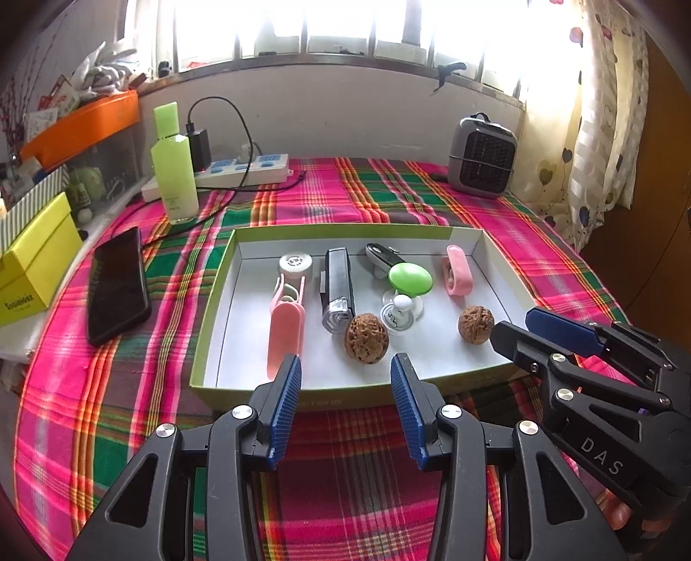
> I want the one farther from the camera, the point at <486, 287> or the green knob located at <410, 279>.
the point at <486, 287>
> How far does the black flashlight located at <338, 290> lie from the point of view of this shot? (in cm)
18.0 cm
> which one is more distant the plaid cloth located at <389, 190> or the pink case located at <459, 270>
the plaid cloth
